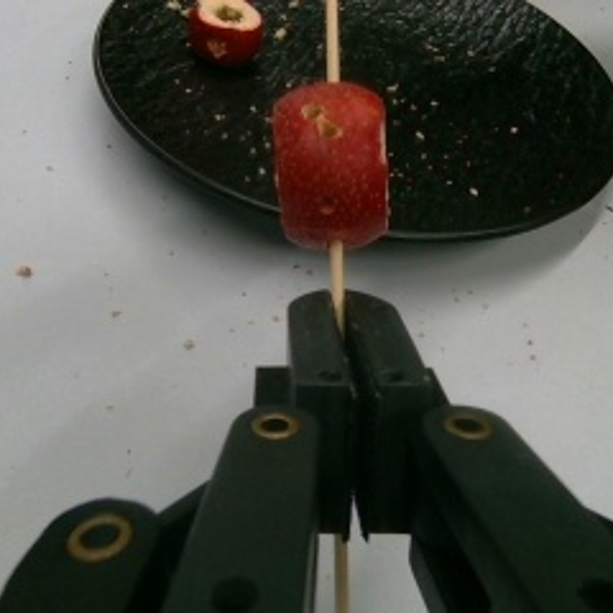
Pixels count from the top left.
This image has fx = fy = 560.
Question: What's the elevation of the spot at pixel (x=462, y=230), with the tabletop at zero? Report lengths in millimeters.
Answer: 23 millimeters

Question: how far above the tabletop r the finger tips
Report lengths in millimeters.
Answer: 42 millimeters

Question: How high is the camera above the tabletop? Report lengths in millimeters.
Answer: 136 millimeters

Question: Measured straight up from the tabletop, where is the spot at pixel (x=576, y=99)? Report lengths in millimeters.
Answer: 18 millimeters

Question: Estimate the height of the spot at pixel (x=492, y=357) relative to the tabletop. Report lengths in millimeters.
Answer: 0 millimeters

